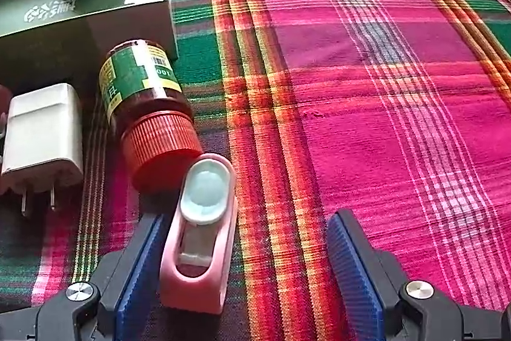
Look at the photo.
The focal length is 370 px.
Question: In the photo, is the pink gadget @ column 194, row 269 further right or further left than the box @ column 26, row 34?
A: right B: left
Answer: A: right

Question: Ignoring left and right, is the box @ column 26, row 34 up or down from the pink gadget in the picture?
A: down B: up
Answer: B: up

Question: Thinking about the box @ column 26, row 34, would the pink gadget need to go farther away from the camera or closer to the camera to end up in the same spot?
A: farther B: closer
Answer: A: farther

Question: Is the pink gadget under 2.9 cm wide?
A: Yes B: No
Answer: A: Yes

